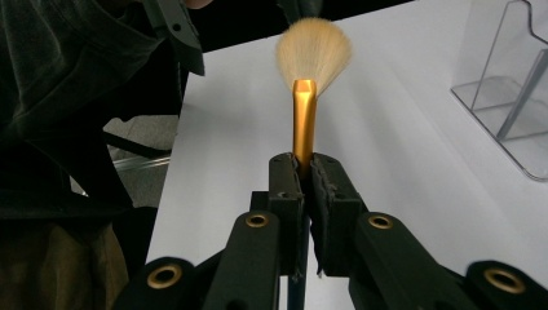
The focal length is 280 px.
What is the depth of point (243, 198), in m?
0.250
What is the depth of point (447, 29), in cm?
37.1
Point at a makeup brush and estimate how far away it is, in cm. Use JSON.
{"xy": [313, 48], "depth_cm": 8.5}
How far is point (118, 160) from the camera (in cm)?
137.8
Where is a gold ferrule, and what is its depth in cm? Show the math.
Pixel: (305, 100)
Edge pixels: (304, 80), (304, 178)
Span in pixels = 178 − 80 = 98 px
Real span ≈ 3.2 cm
Distance = focal length × real span / span in pixels = 280 × 3.2 / 98 = 9.1 cm
